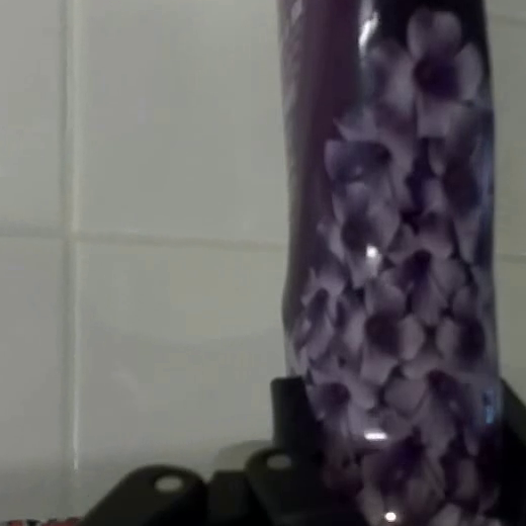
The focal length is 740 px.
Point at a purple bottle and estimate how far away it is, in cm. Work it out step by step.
Pixel: (387, 100)
Edge pixels: (288, 264), (491, 260)
Span in pixels = sqrt((491 - 288)**2 + (264 - 260)**2) = 203 px
True span ~ 4.0 cm
Depth = focal length * true span / span in pixels = 740 * 4.0 / 203 = 14.6 cm
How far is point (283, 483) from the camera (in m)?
0.119
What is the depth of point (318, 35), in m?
0.143
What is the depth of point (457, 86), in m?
0.139
